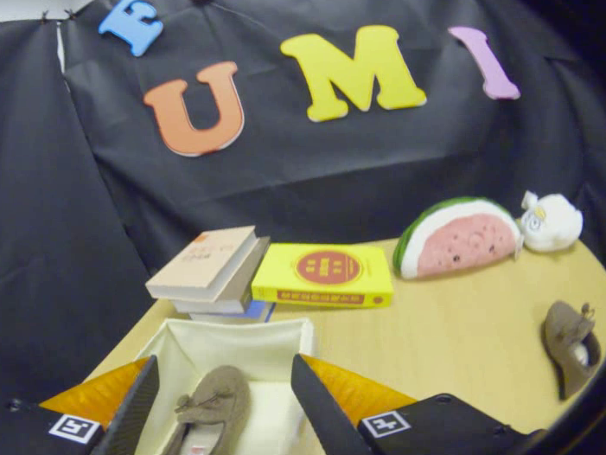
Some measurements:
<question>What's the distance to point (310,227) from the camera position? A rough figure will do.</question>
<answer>Along the camera's viewing axis, point (310,227) is 879 millimeters out.</answer>
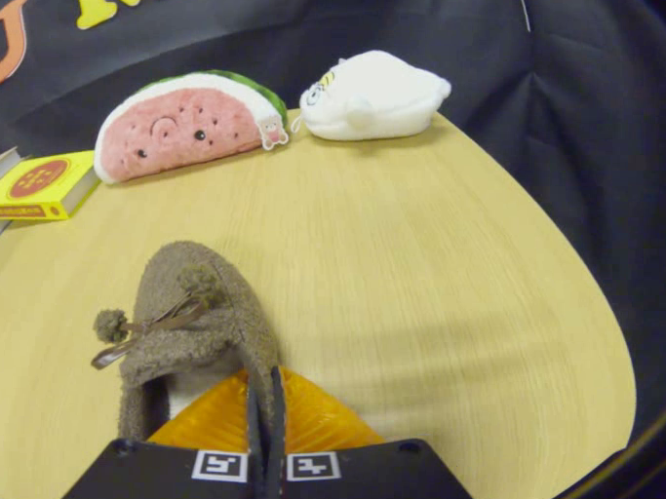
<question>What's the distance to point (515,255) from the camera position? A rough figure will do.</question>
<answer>Along the camera's viewing axis, point (515,255) is 216 millimeters out.</answer>
